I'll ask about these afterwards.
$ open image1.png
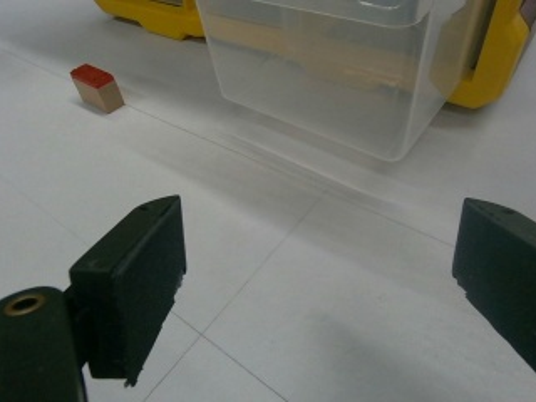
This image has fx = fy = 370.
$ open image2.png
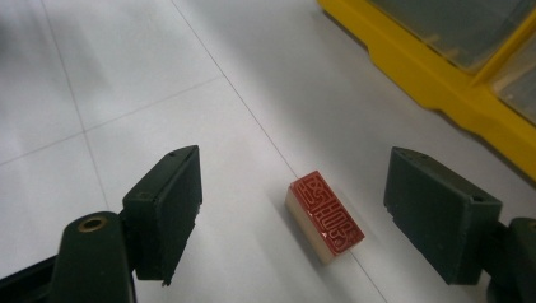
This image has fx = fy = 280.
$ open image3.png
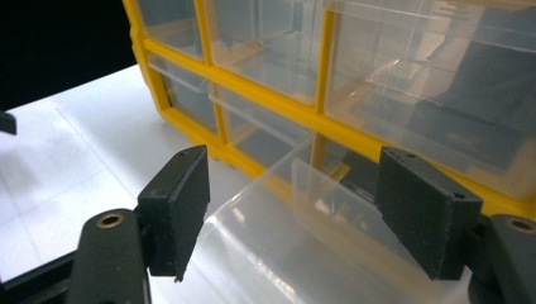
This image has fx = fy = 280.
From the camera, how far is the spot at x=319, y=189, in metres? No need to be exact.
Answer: 0.18 metres
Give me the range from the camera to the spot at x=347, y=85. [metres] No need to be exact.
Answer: 0.17 metres
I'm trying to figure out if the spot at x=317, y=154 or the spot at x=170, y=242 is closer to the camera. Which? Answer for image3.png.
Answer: the spot at x=170, y=242
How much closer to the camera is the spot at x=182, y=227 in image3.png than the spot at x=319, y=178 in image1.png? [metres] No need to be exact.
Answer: 0.12 metres
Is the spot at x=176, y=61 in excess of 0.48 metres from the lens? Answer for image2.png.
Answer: no
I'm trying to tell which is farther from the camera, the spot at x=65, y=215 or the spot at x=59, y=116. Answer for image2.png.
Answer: the spot at x=59, y=116
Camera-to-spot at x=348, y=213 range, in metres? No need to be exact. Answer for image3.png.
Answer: 0.18 metres
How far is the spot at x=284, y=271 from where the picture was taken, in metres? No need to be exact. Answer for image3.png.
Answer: 0.23 metres
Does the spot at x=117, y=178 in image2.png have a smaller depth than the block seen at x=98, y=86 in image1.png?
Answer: yes
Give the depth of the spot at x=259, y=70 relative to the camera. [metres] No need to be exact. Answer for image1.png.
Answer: 0.18 metres
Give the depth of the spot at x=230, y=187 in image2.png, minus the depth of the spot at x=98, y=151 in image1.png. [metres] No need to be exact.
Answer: -0.09 metres
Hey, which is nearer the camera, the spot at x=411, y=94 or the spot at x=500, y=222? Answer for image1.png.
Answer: the spot at x=500, y=222
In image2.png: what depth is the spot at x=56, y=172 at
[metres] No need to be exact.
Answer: 0.15 metres
